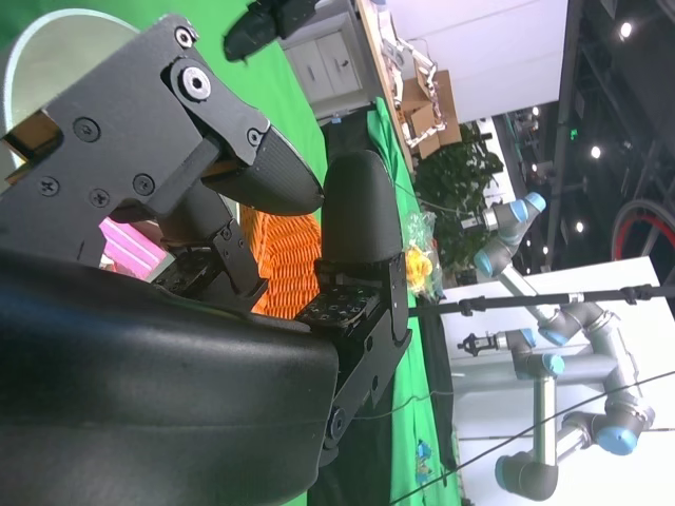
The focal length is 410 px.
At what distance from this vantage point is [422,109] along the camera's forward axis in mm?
2262

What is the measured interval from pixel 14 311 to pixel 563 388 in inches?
73.84

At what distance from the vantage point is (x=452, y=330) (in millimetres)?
1588

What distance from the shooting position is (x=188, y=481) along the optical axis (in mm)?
72

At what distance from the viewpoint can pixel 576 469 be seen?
5.311 feet

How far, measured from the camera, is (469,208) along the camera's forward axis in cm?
445.0

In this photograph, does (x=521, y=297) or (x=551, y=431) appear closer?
(x=521, y=297)

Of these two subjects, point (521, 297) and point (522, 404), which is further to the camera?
point (522, 404)

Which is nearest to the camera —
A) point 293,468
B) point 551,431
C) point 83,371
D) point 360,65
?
point 83,371

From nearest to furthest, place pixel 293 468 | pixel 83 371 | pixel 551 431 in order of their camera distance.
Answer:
pixel 83 371 → pixel 293 468 → pixel 551 431

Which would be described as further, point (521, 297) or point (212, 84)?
point (521, 297)

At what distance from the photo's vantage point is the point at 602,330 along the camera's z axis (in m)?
1.598

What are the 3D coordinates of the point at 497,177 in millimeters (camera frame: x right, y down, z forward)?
(1770, -850, 4684)

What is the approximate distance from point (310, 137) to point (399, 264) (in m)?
0.800

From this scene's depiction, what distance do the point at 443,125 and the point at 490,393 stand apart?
60.09 inches

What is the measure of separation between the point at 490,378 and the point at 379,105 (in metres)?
1.155

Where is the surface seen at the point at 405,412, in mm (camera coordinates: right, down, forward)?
(140, 360, 913)

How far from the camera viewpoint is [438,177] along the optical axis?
4.421 meters

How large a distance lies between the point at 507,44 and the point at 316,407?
2.667 meters

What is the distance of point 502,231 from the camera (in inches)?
54.64

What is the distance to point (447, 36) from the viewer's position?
225.2 centimetres

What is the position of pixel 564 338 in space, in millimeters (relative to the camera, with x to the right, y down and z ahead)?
(894, 351, 1637)

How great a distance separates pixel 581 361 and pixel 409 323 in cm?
96.3
